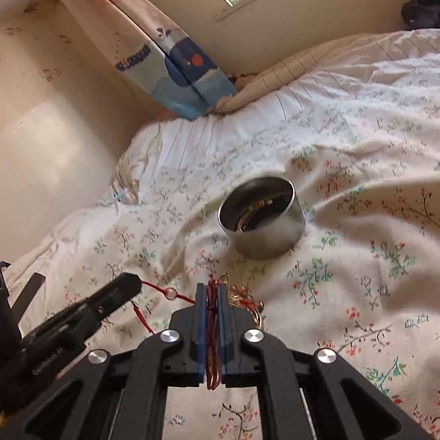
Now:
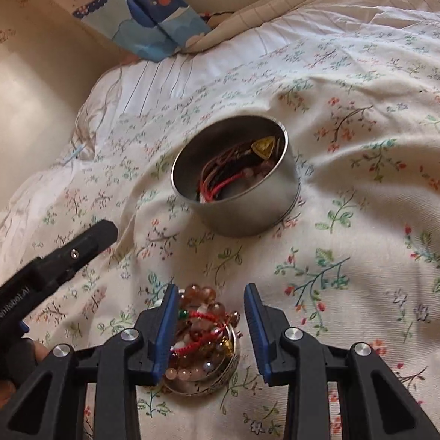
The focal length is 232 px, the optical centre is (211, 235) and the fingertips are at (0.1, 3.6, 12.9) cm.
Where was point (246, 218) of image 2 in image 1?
[269, 247]
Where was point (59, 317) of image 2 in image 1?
[107, 325]
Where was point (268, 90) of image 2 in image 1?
[284, 155]
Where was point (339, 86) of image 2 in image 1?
[332, 151]
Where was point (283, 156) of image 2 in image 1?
[291, 204]
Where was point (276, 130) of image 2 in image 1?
[289, 187]
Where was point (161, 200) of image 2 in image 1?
[206, 236]
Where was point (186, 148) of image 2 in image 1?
[228, 200]
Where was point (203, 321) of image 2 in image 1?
[240, 307]
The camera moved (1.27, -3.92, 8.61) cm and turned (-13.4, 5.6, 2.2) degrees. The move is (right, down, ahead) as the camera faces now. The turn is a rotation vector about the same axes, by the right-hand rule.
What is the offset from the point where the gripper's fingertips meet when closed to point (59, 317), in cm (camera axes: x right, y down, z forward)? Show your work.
In image 1: (107, 325)
Lens distortion: too large to triangulate
Depth ≈ 25.9 cm
Right of the camera ≈ -21.5 cm
Down from the camera ≈ 11.6 cm
From the fingertips = (right, down, depth) - fingertips = (-21.5, 11.6, 25.9) - (0.1, 3.6, 12.9) = (-21.6, 8.0, 13.0) cm
Between the fingers? no
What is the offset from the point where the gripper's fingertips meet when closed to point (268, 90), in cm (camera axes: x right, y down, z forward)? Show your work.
In image 1: (284, 155)
Lens distortion: too large to triangulate
Depth ≈ 22.7 cm
Right of the camera ≈ 6.6 cm
Down from the camera ≈ -17.0 cm
From the fingertips = (right, down, depth) - fingertips = (6.6, -17.0, 22.7) - (0.1, 3.6, 12.9) = (6.5, -20.6, 9.8) cm
Between the fingers? no
